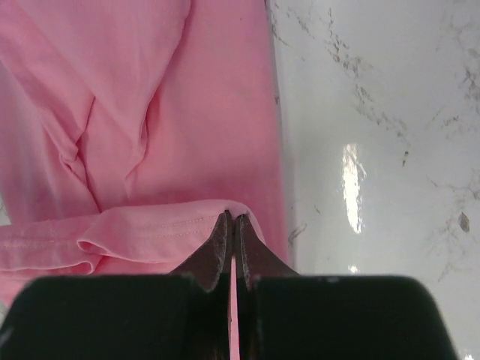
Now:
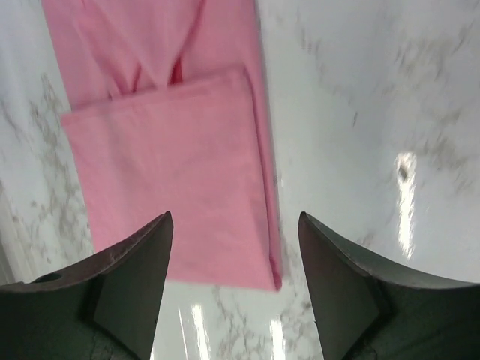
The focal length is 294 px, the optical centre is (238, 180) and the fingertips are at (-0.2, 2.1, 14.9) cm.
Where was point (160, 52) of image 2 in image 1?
[129, 85]
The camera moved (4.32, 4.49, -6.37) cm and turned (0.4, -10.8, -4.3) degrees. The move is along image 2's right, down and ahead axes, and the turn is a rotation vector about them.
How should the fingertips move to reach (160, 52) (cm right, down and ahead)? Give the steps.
Same point in image 1: (129, 85)
Lens distortion: small
With the camera's turn undone = (129, 85) rotated by (-0.4, 10.8, 4.3) degrees = (196, 86)
Parallax in x = 196 − 160 = 36 px
Pixels from centre = 196 − 238 = -42 px
Depth = (focal length × move right − pixels from centre × move ahead) / parallax = (294 × 4.32 − (-42) × (-6.37)) / 36 = (1270.08 − 267.54) / 36 = 1002.54 / 36 = 27.8 cm
Right of the camera ≈ -7.4 cm
Down from the camera ≈ -12.3 cm
From the fingertips = (right, down, depth) − fingertips = (-7.4, -12.3, 27.8) − (-0.2, 2.1, 14.9) = (-7.2, -14.4, 12.9) cm
Between the fingers? no
